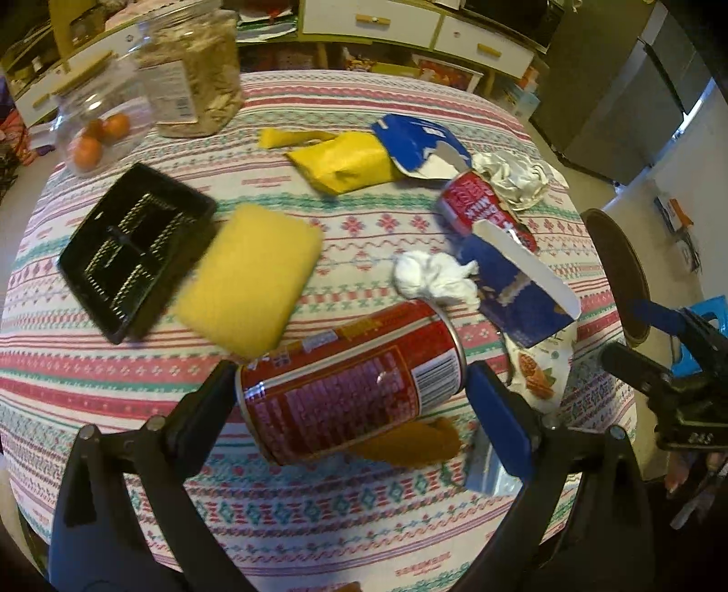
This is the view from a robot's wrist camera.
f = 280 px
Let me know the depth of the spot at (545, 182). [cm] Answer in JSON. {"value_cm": 22.1}
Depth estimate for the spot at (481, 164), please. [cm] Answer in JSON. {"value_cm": 25.7}
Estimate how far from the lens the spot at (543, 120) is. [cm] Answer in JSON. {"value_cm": 94.2}
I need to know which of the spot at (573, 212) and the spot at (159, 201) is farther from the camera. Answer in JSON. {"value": "spot at (573, 212)"}
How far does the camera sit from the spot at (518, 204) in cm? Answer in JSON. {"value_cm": 23.1}
